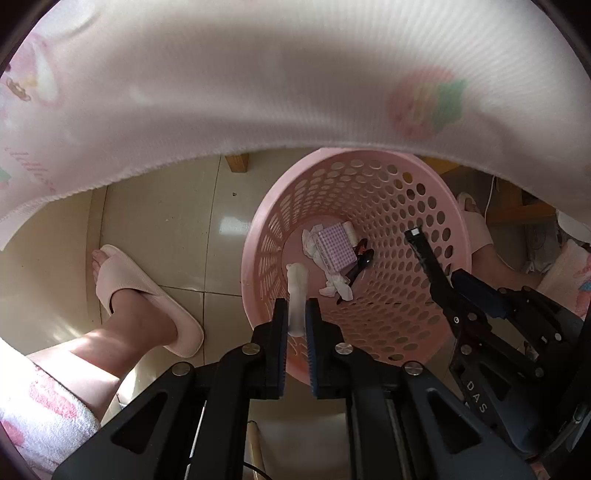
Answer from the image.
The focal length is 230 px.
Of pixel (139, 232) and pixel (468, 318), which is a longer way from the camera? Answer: Pixel (139, 232)
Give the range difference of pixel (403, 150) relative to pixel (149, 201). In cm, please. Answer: -29.3 cm
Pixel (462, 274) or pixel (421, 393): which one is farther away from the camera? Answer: Pixel (462, 274)
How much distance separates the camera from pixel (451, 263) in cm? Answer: 22.4 cm
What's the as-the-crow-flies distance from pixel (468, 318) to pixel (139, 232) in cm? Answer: 48.2 cm
